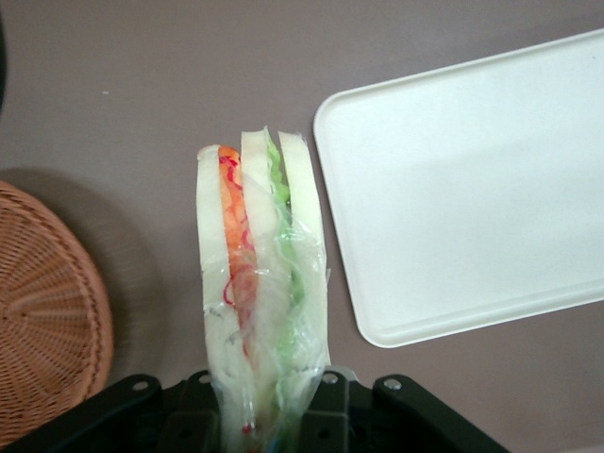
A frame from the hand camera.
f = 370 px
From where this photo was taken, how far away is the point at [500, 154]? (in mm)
367
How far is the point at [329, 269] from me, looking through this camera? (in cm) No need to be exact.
38
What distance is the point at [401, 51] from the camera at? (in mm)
355
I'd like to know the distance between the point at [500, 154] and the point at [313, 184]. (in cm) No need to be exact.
31
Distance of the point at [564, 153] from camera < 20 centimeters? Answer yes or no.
no
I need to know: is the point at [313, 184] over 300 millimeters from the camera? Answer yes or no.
no
